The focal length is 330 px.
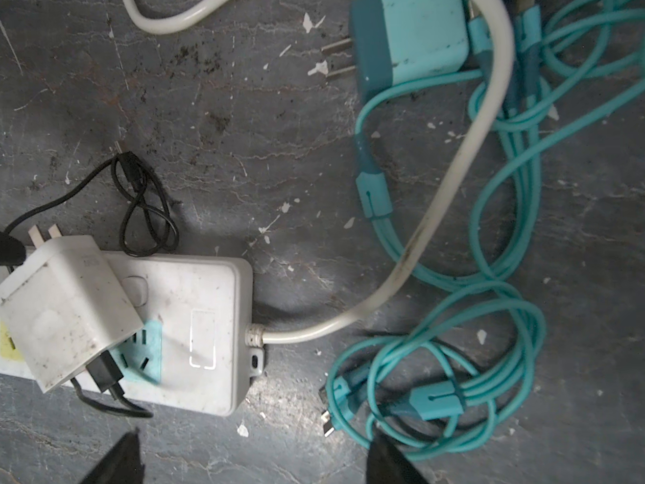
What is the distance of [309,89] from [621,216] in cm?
15.7

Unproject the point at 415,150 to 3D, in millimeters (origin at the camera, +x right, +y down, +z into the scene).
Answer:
(45, -44, 186)

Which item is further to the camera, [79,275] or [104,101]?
[104,101]

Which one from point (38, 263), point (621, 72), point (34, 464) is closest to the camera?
point (38, 263)

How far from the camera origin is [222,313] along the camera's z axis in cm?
16.1

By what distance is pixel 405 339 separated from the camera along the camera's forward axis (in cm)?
17.2

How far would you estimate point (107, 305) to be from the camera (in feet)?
0.47

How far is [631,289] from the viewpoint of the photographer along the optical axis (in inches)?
7.15

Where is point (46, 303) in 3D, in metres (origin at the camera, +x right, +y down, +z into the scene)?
(-0.133, 0.027, 0.134)

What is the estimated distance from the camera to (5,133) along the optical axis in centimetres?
20.2

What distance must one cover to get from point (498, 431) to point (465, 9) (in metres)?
0.19

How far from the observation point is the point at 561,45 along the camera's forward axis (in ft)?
0.59

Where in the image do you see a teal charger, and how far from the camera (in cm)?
(411, 37), 15.9 cm

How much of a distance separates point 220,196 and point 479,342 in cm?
15.9

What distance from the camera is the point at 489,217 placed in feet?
0.61

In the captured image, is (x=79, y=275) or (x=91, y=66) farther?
(x=91, y=66)

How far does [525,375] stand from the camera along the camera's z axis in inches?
6.85

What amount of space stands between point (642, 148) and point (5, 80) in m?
0.37
